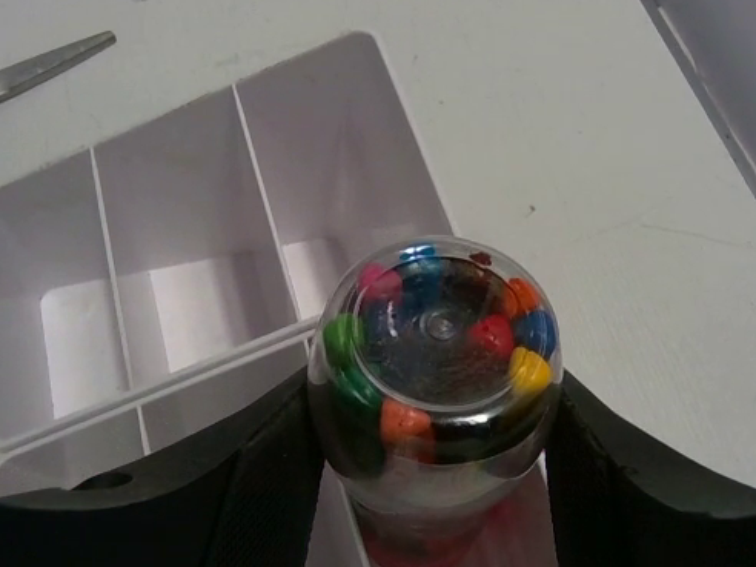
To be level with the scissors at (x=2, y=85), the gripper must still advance 196 mm.
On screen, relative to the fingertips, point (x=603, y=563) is lower.
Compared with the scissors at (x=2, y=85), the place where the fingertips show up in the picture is lower.
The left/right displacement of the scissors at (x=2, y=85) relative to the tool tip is 229 mm to the left.
